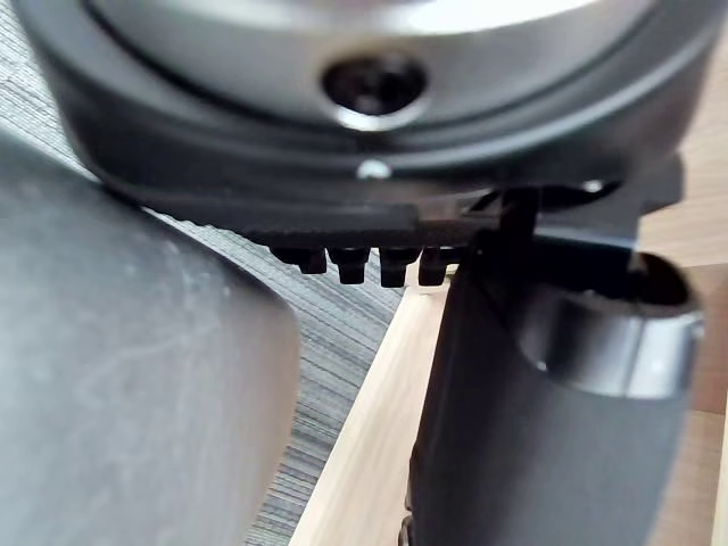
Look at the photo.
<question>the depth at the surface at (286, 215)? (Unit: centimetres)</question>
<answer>That's 6.6 cm.</answer>
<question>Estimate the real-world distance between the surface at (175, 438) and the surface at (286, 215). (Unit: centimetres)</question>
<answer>Around 4.6 cm.</answer>
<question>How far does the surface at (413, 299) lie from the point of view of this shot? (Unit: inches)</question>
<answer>That's 23.8 in.</answer>
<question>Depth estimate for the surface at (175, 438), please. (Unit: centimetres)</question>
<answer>6.2 cm from the camera.</answer>
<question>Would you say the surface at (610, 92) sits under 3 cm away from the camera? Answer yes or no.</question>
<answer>No.</answer>
